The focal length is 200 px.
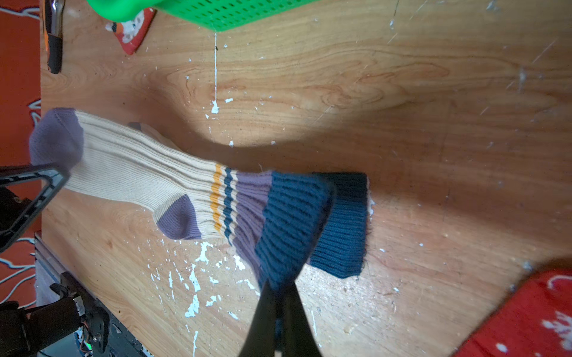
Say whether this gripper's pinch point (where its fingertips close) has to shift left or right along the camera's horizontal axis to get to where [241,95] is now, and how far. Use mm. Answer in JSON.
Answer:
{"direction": "left", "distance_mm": 39}

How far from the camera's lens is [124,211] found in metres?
0.320

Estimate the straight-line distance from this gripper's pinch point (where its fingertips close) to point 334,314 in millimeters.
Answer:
103

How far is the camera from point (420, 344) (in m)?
0.139

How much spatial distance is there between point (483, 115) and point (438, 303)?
115mm

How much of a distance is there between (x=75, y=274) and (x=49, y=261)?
160mm

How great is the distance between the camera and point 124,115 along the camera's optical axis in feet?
1.019

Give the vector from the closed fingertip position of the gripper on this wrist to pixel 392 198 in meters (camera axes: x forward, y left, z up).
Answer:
(0.049, -0.080, 0.035)

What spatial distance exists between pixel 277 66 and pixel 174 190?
6.52 inches

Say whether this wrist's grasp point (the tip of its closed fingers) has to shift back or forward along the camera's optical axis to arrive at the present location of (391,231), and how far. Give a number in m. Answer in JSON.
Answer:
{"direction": "forward", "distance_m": 0.050}

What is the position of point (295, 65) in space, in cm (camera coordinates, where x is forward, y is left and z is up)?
(17.5, -1.4, 8.9)

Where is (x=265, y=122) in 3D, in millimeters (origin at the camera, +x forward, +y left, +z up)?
(192, 13, 47)

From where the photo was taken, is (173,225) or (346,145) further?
(173,225)

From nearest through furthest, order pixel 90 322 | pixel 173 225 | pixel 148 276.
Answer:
pixel 173 225
pixel 148 276
pixel 90 322

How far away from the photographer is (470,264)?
0.125 meters

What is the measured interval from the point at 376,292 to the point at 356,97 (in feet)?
0.456

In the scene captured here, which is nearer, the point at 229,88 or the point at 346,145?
the point at 346,145

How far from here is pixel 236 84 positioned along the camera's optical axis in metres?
0.207

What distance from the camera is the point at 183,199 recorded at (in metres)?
0.226

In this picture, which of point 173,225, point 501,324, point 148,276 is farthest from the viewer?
point 148,276

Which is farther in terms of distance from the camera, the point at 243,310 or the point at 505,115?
the point at 243,310

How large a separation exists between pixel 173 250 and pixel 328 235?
213mm

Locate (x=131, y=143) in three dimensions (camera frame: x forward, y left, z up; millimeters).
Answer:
(217, 160, 32)

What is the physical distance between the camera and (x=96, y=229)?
1.209 feet

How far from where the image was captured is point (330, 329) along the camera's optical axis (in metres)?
0.169

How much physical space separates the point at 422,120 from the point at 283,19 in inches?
5.51

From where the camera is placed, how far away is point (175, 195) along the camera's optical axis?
0.228 meters
